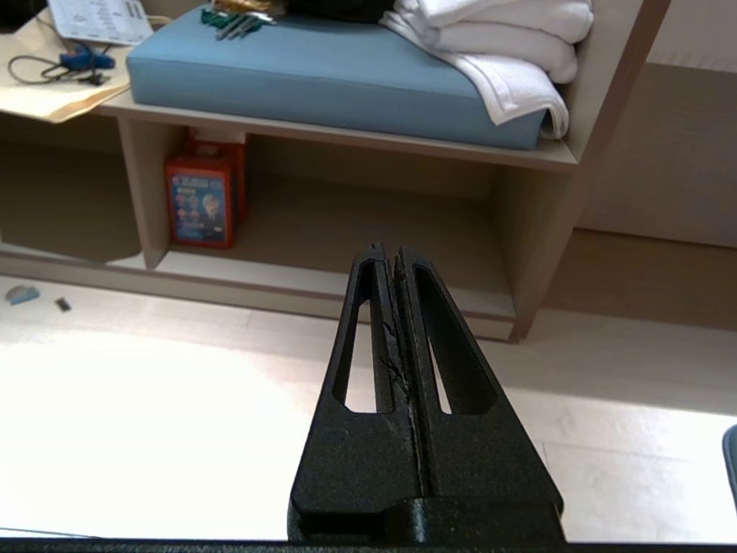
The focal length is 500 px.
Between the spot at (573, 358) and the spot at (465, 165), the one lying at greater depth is the spot at (465, 165).
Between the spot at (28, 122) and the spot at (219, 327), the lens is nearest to the spot at (219, 327).
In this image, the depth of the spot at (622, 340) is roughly one hundred fourteen centimetres.
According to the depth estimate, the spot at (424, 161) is one hundred thirty-six centimetres from the camera.
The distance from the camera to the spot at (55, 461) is seventy-six centimetres.
